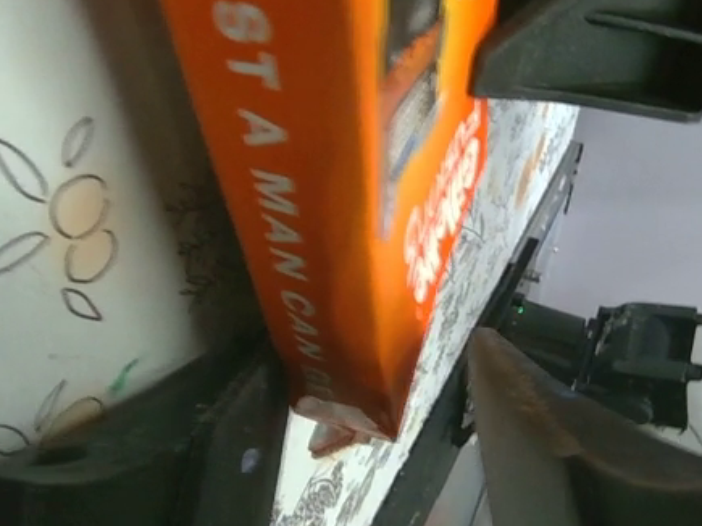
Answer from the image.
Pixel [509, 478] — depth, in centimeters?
9.9 cm

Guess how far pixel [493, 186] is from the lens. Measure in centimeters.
33.4 cm

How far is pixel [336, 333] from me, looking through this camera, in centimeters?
11.2 cm

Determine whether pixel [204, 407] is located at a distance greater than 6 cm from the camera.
Yes

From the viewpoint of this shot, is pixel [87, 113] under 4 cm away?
No

